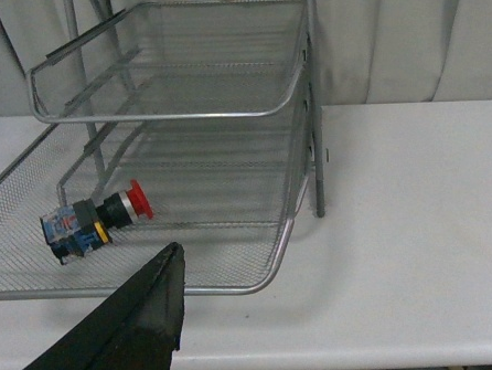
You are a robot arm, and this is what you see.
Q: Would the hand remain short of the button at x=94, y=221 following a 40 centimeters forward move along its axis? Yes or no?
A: no
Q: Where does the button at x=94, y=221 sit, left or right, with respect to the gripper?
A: left
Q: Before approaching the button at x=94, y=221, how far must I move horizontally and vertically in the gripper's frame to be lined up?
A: 18.0 centimeters left, then 15.4 centimeters down
